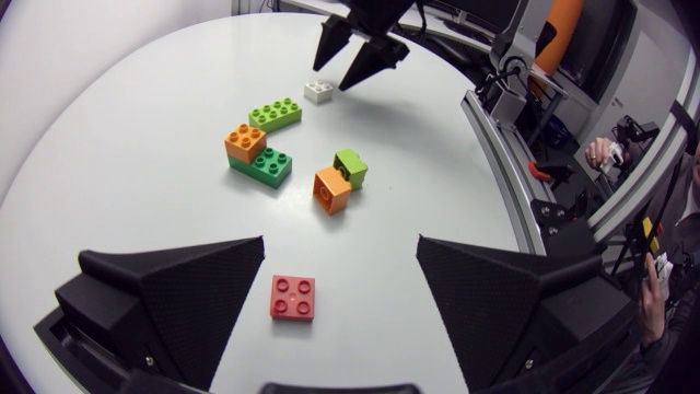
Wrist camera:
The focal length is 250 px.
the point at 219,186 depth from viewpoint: 23.5 centimeters.
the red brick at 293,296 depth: 16.2 centimeters.
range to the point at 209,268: 6.5 centimeters.
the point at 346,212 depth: 24.0 centimeters.
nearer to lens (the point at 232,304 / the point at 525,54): The point at 232,304.
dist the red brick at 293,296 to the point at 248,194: 11.6 centimeters.
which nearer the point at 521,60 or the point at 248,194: The point at 248,194.
